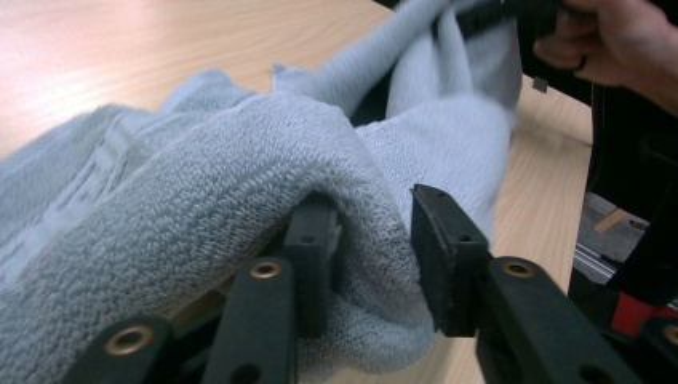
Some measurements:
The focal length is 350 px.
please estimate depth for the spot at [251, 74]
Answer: 34.1 cm
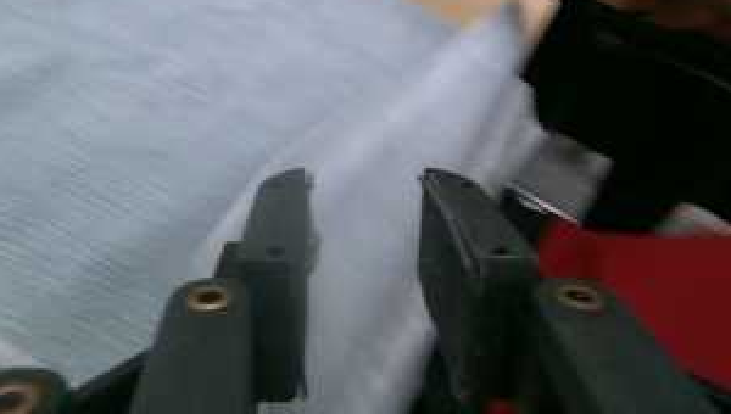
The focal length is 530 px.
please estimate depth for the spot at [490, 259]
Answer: 7.6 cm
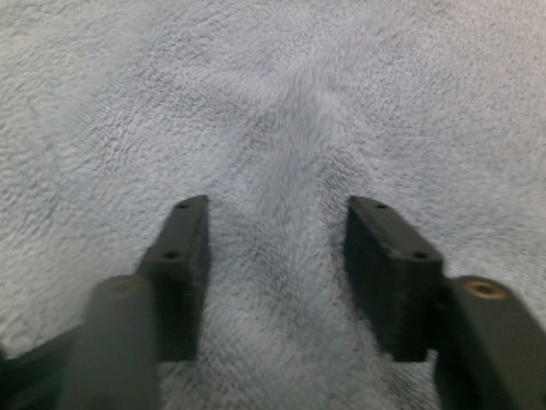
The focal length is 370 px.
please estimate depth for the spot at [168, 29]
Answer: 15.9 cm
